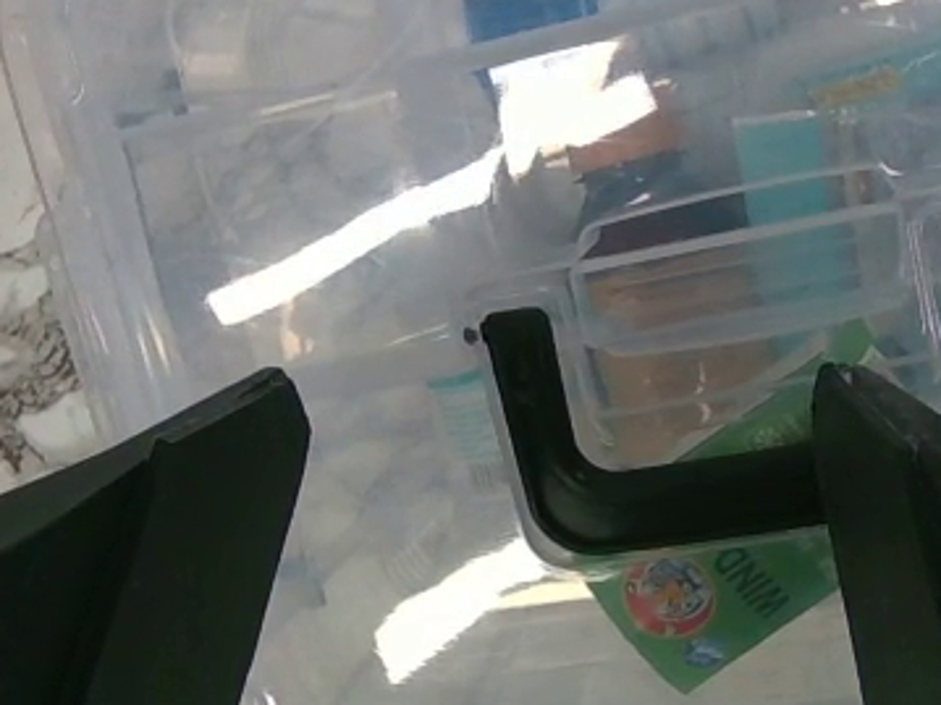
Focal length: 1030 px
How far forward is the lid located at x=326, y=38, measured from the fingertips along where the gripper points? Answer in a sentence. -> The gripper's remaining advance to be level with the lid located at x=326, y=38 is 15.3 cm.
distance left right from fingers to the black U-shaped handle located at x=593, y=509? Answer in a sentence. -> Laterally, the black U-shaped handle located at x=593, y=509 lies away from the gripper tips by 0.5 cm right.
